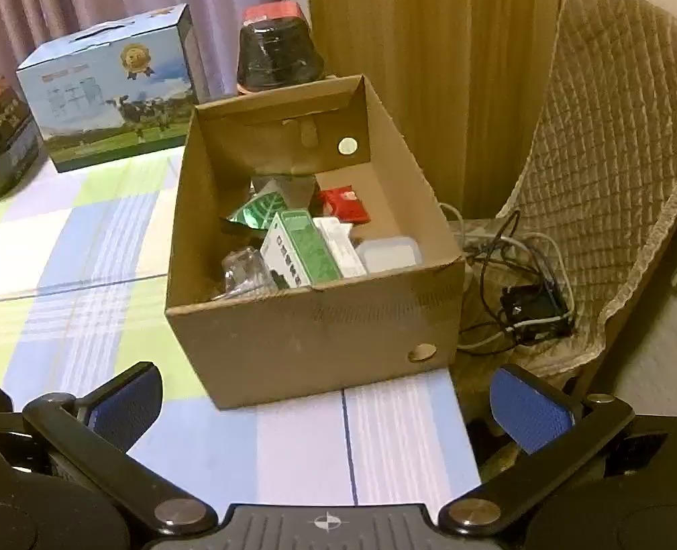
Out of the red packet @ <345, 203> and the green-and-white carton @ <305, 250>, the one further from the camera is the red packet.
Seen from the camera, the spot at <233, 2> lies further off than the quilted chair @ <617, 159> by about seven hundred forty-three millimetres.
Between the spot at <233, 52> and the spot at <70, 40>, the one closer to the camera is the spot at <70, 40>.
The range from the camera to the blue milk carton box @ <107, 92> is six hundred sixty millimetres.
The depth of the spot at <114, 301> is five hundred twenty-nine millimetres.
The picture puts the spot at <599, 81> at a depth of seven hundred millimetres.
